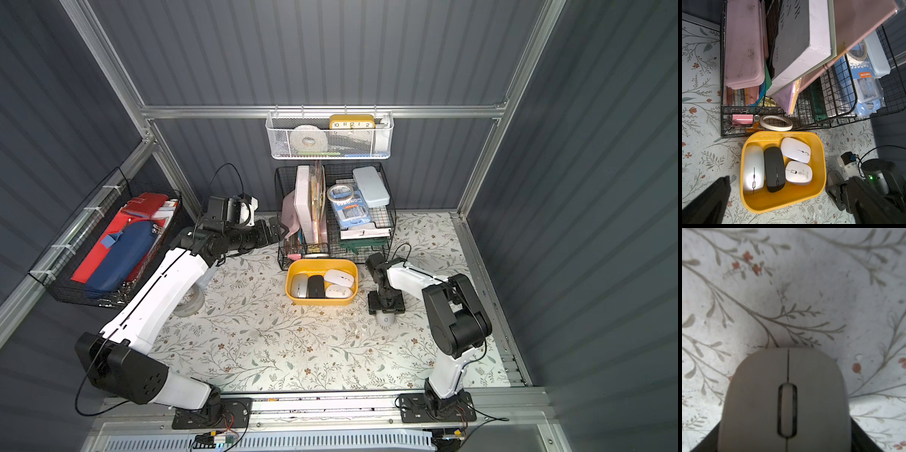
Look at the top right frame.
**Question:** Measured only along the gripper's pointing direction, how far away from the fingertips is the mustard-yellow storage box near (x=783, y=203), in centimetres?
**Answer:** 11.2

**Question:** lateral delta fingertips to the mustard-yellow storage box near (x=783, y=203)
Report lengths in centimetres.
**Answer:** 0.9 left

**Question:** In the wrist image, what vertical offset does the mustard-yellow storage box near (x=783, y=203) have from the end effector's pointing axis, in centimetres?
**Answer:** 23.1 down

